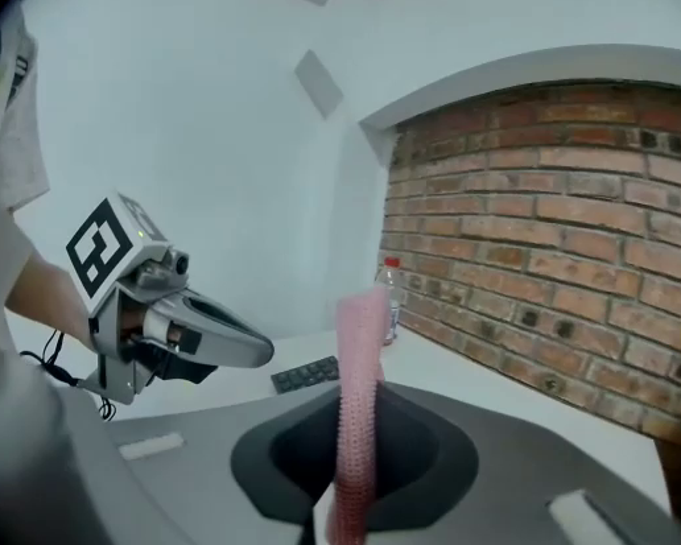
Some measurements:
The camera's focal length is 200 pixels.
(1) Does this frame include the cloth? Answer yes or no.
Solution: yes
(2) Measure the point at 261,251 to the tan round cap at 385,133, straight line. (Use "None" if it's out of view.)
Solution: None
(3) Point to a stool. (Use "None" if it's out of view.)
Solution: None
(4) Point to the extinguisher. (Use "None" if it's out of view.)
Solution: None
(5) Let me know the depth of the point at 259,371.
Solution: Depth: 0.345 m.
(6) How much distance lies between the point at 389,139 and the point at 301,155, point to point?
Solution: The distance is about 0.331 m.
